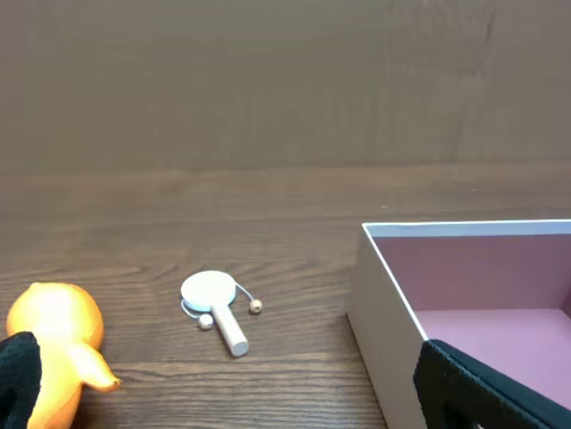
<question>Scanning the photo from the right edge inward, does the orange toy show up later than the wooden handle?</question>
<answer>yes</answer>
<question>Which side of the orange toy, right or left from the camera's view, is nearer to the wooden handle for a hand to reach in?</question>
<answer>right</answer>
